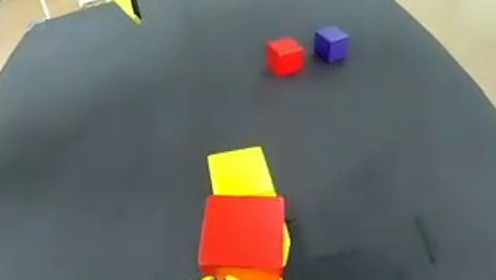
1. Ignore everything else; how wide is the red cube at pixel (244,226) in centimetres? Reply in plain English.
The width across the red cube at pixel (244,226) works out to 3.0 cm.
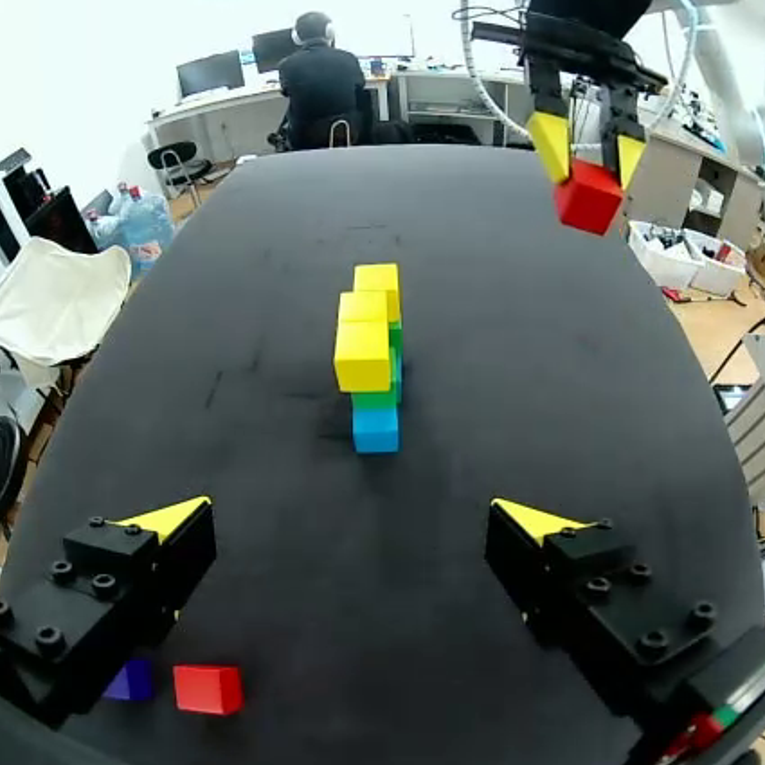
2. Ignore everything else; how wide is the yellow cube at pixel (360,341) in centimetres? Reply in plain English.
The width across the yellow cube at pixel (360,341) works out to 3.1 cm.
